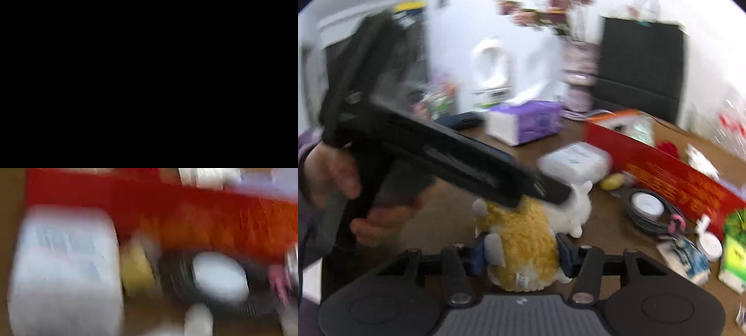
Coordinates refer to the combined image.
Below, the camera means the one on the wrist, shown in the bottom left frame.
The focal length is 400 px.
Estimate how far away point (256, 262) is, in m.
0.319
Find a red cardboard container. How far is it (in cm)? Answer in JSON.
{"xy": [197, 205], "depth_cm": 29.3}
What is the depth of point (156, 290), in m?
0.283
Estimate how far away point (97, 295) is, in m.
0.208
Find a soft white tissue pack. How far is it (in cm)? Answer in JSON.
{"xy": [64, 274], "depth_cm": 21.0}
